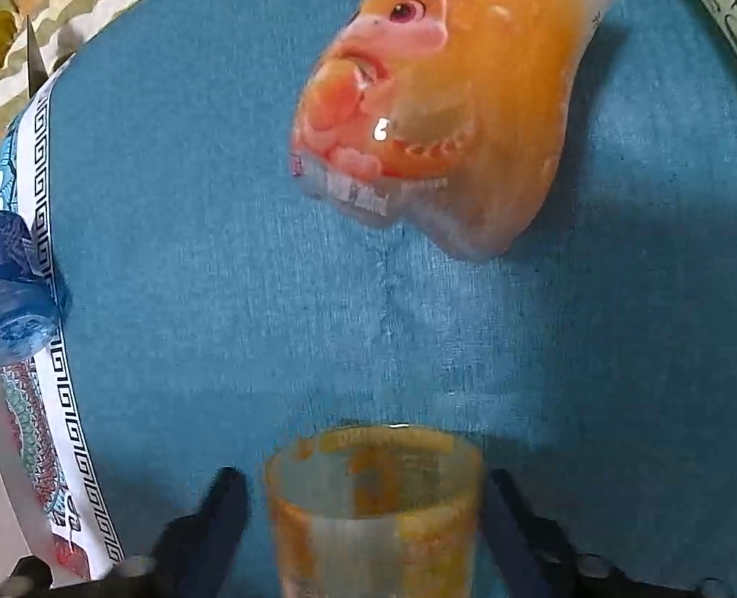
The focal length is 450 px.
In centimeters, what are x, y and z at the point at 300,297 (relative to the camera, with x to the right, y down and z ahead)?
(-2.4, -0.1, 15.3)

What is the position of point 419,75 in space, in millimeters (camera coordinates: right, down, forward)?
(9, -39, 69)

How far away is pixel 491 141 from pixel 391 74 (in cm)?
2.1

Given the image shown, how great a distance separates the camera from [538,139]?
7.5 cm

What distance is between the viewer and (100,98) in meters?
0.200

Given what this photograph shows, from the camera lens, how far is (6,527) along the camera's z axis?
260 mm

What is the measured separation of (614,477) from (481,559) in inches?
2.16

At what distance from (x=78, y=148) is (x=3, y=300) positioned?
0.322 ft

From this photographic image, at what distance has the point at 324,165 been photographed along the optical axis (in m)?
0.081

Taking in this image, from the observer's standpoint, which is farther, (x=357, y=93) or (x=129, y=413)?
(x=129, y=413)

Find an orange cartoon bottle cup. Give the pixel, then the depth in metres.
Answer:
(454, 90), 0.068 metres

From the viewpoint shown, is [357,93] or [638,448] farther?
[638,448]

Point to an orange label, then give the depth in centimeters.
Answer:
(433, 577), 8.9 centimeters

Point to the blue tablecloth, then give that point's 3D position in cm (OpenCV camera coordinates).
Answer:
(215, 234), at (-6.0, -2.7, 16.8)

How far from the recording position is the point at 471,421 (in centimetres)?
13.0

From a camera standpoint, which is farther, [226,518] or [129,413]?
[129,413]

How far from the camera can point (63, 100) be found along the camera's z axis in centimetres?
21.9

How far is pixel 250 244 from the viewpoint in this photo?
16.1 cm

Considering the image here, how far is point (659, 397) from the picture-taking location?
104mm

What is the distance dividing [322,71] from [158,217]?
134 millimetres
